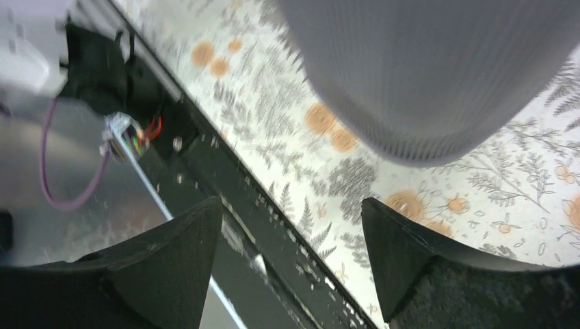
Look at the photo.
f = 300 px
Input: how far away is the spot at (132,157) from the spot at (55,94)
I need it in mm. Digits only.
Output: 150
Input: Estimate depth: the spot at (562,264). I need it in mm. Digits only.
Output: 280
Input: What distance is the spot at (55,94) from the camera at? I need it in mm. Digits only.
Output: 323
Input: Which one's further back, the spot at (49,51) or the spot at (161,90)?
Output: spot at (161,90)
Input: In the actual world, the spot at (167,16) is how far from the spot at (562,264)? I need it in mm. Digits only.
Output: 604
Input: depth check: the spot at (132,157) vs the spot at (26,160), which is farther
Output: spot at (26,160)
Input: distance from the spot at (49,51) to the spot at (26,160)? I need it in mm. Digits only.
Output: 357
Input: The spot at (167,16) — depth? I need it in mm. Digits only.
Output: 476
